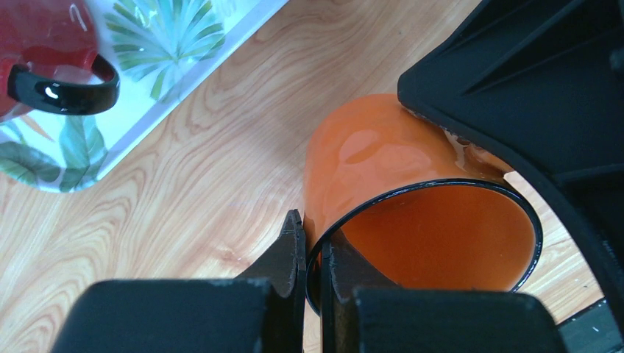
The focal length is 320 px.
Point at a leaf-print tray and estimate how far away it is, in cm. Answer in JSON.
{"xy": [170, 40], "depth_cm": 19.1}
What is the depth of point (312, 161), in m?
0.136
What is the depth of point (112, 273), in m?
0.272
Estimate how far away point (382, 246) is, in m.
0.165
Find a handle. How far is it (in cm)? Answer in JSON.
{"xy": [57, 97], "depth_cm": 13.0}
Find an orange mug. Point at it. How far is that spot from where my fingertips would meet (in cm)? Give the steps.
Where the fingertips would meet: at (314, 216), depth ~ 14.9 cm
Orange mug: at (406, 187), depth ~ 9.8 cm
Ahead = object depth - fingertip depth = 9.8 - 14.9 = -5.1 cm
Right of the fingertips ~ 2.9 cm
Down from the fingertips ~ -1.5 cm
Total distance = sqrt(ahead**2 + right**2 + down**2) = sqrt((-5.1)**2 + 2.9**2 + (-1.5)**2) = 6.1 cm
